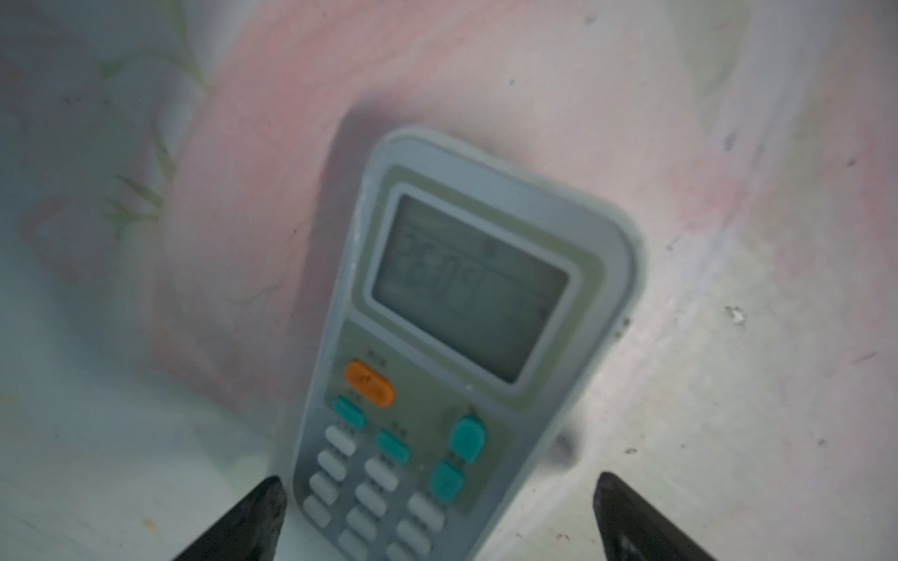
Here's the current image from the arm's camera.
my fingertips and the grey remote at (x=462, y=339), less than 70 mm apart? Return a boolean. True
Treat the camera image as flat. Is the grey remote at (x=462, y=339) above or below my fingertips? Above
